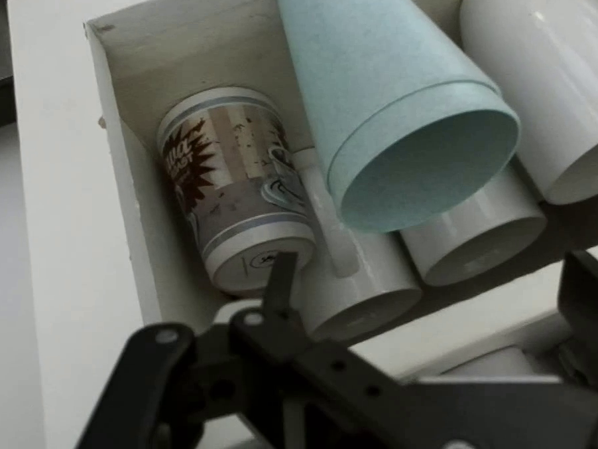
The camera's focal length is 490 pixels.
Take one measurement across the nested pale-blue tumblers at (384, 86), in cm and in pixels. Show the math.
Physical size ≈ 7.7 cm
Edge pixels: (305, 109), (473, 62)
Size in the image = √((473 - 305)² + (109 - 62)²) = 174 px
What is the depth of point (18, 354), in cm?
51.7
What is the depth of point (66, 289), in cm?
18.7
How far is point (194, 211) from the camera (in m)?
0.301
